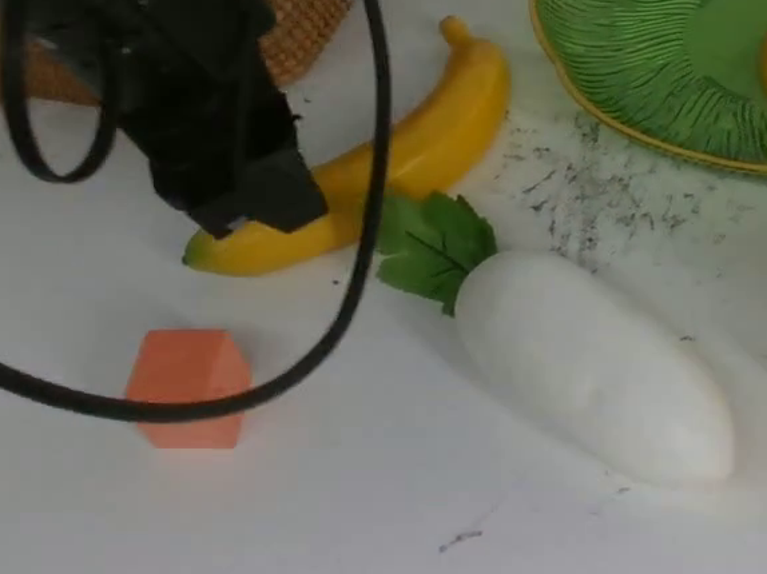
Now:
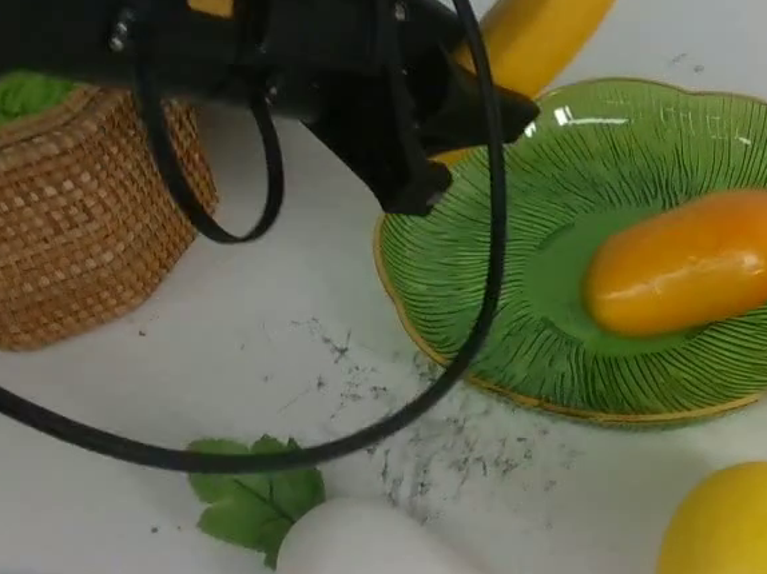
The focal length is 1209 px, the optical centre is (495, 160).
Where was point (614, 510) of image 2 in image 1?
out of view
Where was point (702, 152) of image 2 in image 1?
out of view
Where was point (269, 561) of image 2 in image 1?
[446, 309]
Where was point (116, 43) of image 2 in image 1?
moved
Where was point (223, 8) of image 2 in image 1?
moved
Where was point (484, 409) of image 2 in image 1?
[649, 166]
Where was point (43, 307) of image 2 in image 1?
hidden
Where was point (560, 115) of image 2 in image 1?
out of view
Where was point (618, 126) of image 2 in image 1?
out of view
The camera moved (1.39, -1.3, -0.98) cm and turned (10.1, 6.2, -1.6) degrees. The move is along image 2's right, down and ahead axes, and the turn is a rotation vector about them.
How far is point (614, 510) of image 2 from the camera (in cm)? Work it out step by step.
Match in image 1: out of view, so can't triangulate
Depth by eye ~ 51.3 cm
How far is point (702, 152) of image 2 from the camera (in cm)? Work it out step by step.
Match in image 1: out of view, so can't triangulate
Depth by eye ~ 66.2 cm
